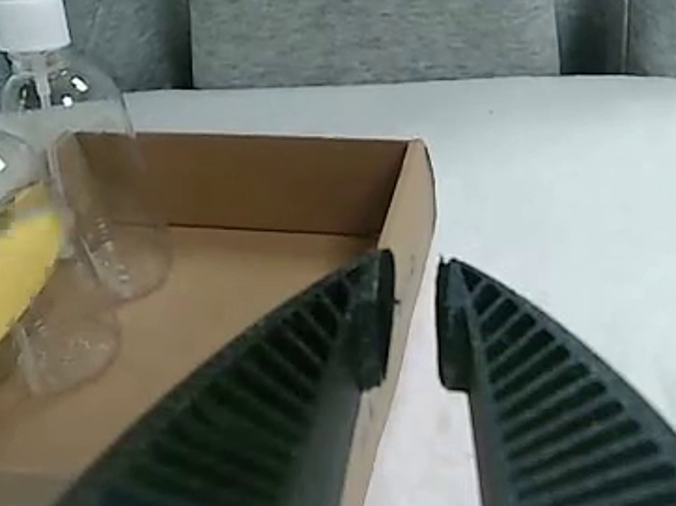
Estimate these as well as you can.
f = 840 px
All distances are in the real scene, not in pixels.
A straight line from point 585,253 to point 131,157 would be 20 centimetres long.
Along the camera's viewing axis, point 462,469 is 30 centimetres out.
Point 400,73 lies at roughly 52 centimetres from the camera.
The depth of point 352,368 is 12 centimetres.
